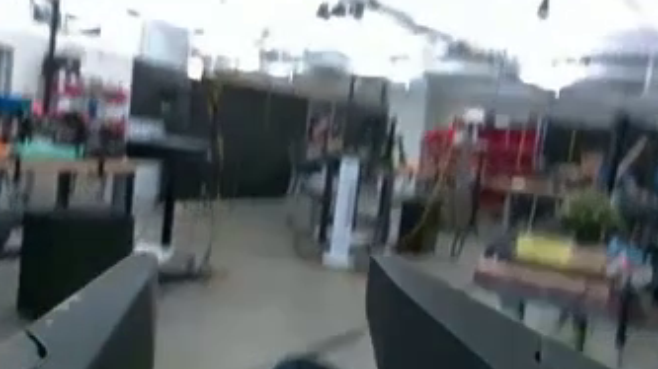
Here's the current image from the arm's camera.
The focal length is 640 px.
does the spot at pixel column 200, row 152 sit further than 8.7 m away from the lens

no

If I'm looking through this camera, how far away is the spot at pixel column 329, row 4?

Depth: 4.88 m.

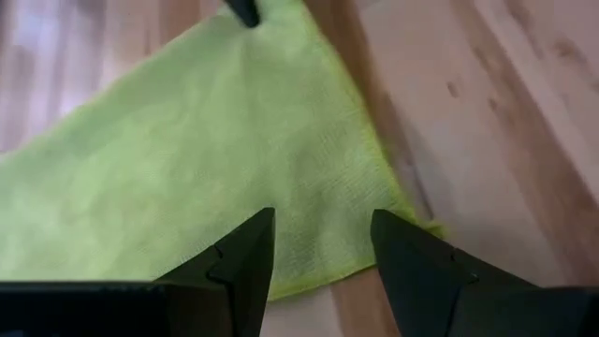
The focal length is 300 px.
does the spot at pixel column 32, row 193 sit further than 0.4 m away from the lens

no

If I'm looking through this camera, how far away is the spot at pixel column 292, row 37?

Depth: 0.15 m.

